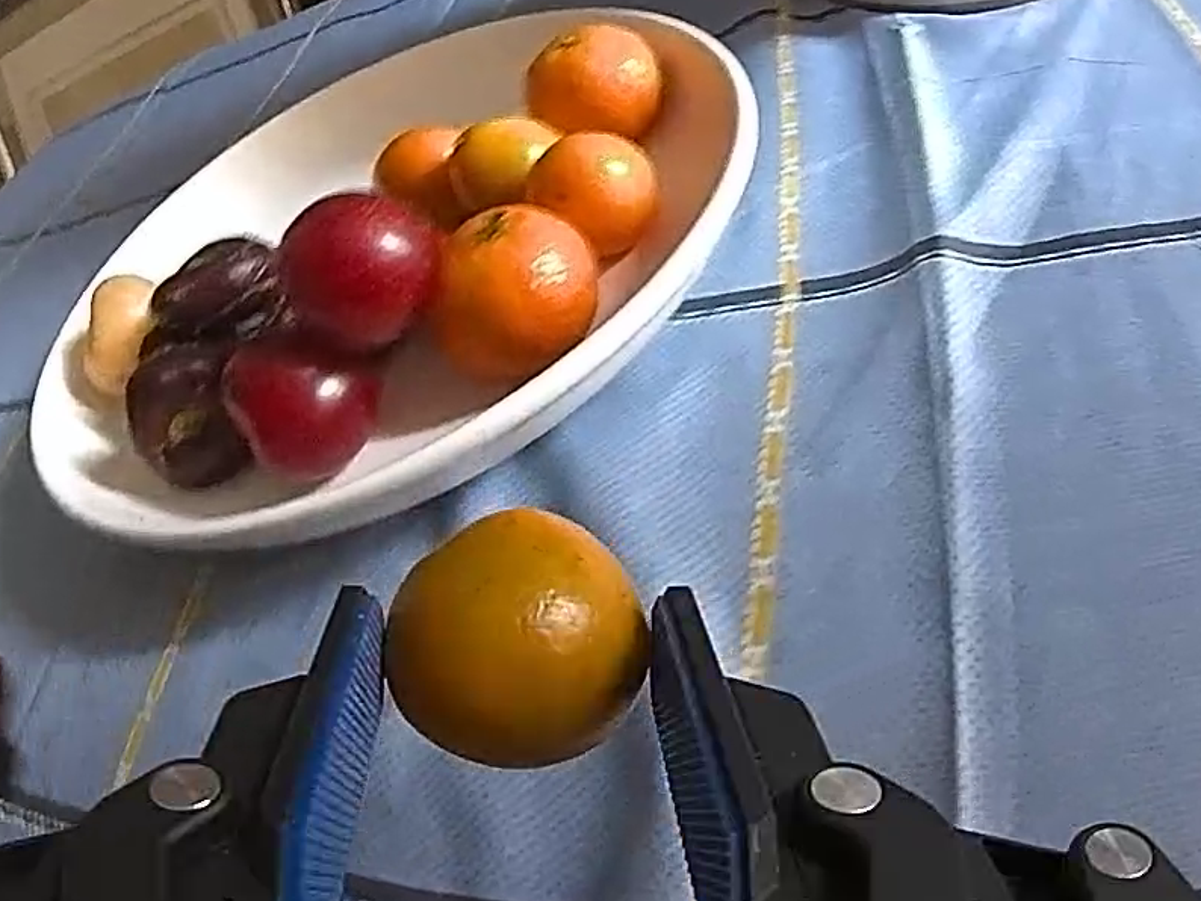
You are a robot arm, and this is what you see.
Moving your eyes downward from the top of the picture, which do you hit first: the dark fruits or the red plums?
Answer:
The red plums
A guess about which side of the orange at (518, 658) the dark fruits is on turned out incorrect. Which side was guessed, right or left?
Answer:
Right
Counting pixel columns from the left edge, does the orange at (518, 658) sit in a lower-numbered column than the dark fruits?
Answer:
No
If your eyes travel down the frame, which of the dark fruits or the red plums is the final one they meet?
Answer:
The dark fruits
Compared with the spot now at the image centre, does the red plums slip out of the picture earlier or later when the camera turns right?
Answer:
Earlier
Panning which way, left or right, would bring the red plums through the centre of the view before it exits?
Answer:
Left
